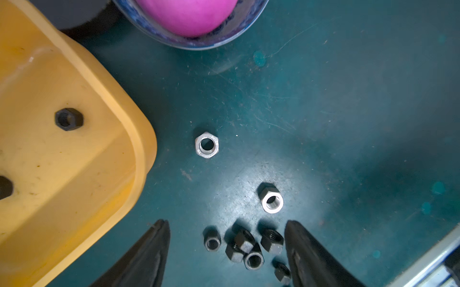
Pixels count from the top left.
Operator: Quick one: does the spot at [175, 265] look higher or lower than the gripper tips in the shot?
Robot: The spot at [175, 265] is lower in the shot.
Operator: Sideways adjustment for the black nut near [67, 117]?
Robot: Probably 148 mm left.
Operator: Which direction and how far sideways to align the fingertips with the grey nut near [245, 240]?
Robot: 19 mm right, more or less.
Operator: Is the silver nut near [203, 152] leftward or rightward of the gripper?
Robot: Pretty sure it's left.
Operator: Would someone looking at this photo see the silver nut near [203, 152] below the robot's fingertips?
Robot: No.
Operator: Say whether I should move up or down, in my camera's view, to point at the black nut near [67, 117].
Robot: Needs to go up.
